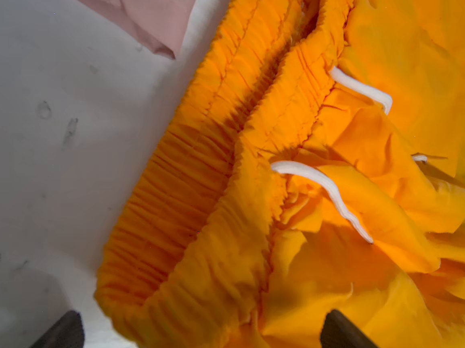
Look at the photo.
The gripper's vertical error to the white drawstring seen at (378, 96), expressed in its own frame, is 5cm up.
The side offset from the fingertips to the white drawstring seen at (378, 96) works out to 11cm right.
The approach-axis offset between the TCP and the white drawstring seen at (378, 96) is 10cm.
